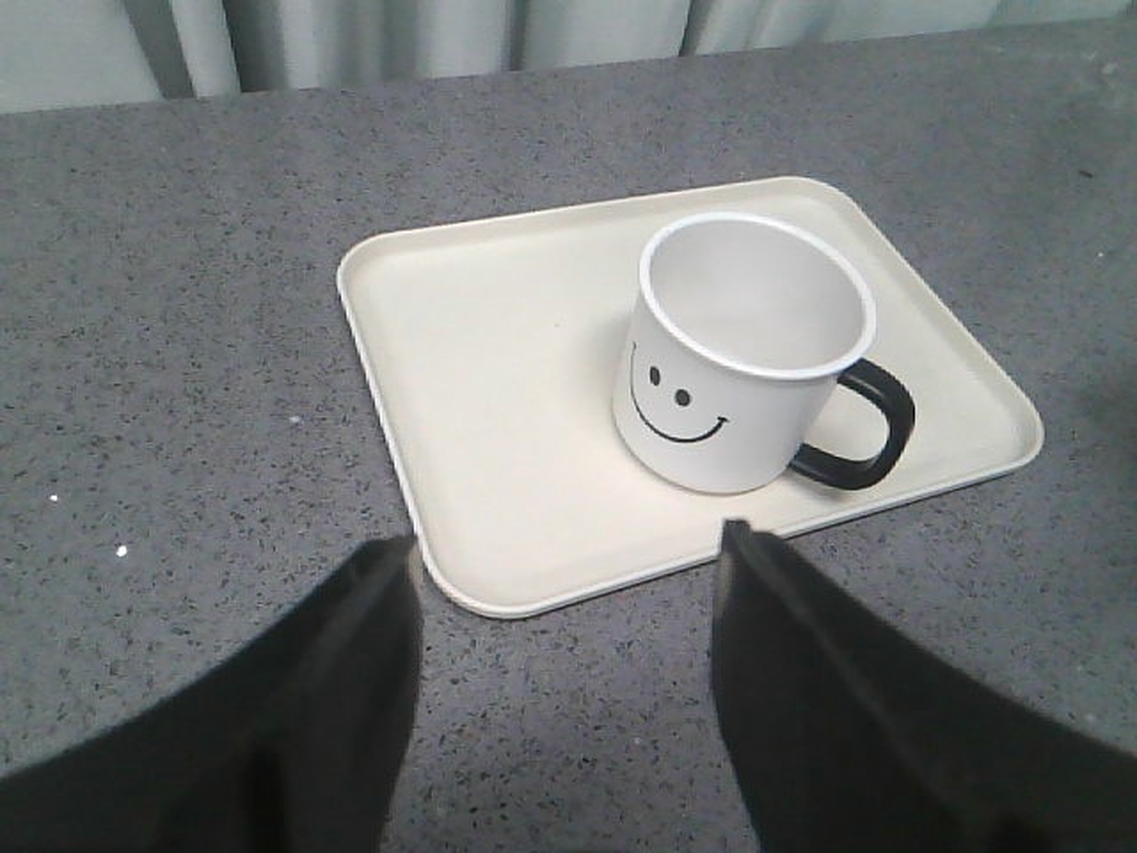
Input: Report the depth value at the mug located at [755, 315].
Output: About 39.4 cm
Input: What does the mug located at [755, 315] measure across?
Output: About 9.2 cm
